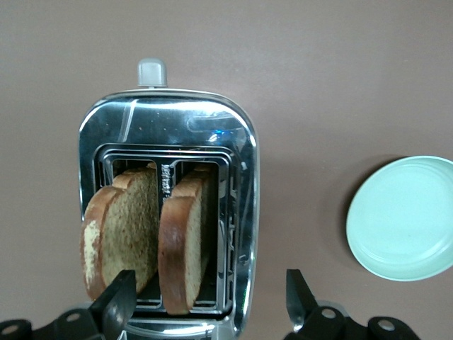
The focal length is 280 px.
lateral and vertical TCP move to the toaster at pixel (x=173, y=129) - 0.033 meters left / 0.092 meters up
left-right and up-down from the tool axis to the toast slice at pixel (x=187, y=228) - 0.019 meters left / 0.019 meters up
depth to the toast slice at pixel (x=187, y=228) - 0.199 meters
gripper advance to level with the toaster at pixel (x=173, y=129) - 0.059 meters
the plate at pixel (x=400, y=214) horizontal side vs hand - Right
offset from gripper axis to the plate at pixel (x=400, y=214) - 0.275 meters right / 0.024 meters down
